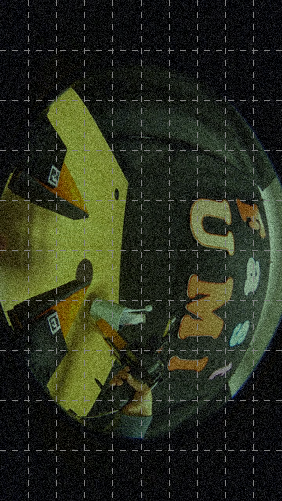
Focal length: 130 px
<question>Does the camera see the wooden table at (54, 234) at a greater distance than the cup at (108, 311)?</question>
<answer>No.</answer>
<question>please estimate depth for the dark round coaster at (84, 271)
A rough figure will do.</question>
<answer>349 mm.</answer>
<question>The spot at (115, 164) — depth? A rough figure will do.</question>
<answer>466 mm.</answer>
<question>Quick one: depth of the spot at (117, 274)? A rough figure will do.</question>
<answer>632 mm.</answer>
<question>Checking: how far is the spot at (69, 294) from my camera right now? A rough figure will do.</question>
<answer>100 mm.</answer>
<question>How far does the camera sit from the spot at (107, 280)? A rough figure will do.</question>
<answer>524 mm.</answer>
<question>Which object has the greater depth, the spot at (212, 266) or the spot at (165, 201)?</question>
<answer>The spot at (165, 201).</answer>
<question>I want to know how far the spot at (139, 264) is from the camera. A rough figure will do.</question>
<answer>632 mm.</answer>
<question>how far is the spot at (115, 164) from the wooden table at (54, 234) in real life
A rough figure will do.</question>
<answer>448 mm.</answer>
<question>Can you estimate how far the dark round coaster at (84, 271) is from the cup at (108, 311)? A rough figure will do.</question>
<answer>143 mm.</answer>
